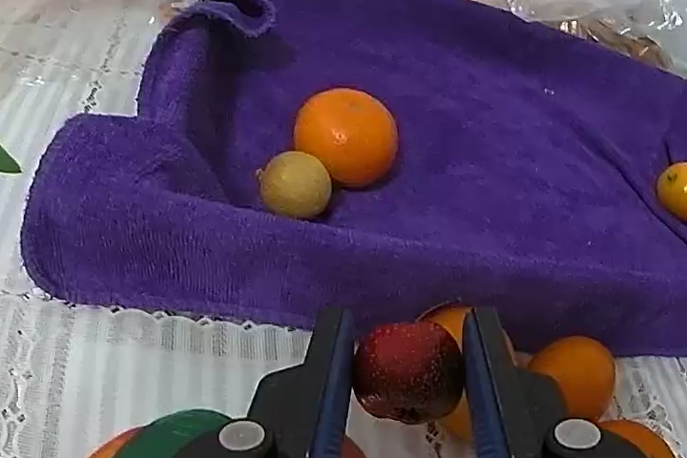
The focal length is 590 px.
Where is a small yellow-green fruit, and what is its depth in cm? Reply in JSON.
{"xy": [296, 181], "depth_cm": 19.5}
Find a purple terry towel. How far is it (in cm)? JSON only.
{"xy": [539, 138], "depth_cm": 31.3}
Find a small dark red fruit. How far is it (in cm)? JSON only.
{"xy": [406, 367], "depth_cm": 10.6}
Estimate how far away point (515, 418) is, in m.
0.081
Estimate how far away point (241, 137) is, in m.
0.227
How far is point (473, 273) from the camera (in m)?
0.176
